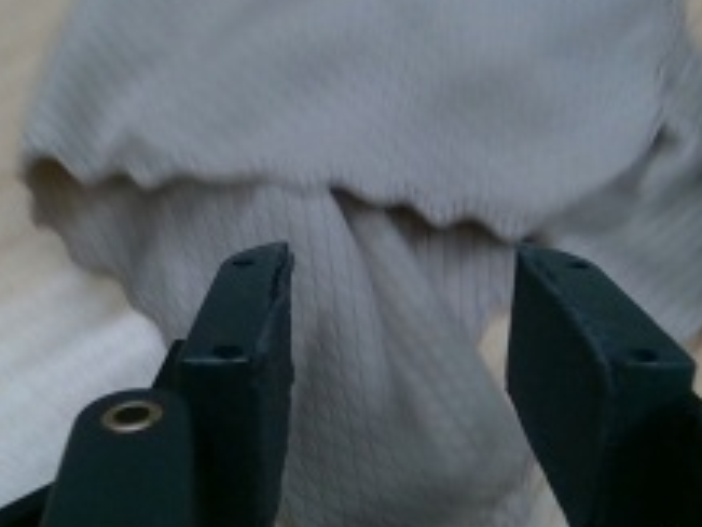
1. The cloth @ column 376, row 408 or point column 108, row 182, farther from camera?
point column 108, row 182
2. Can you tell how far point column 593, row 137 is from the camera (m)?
0.135
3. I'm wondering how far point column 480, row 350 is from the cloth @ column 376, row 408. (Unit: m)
0.031
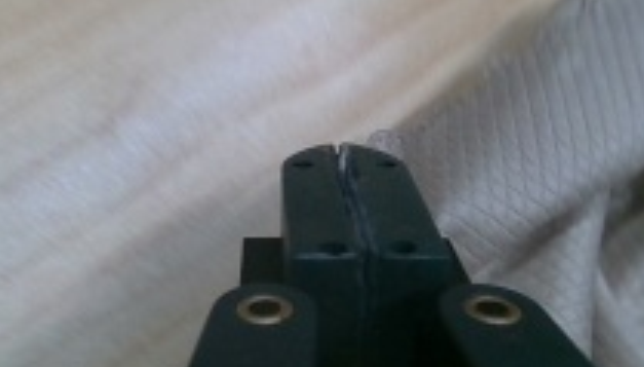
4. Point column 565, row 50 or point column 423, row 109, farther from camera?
point column 423, row 109
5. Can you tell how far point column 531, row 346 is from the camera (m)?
0.068
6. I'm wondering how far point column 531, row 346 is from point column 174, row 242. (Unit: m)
0.073
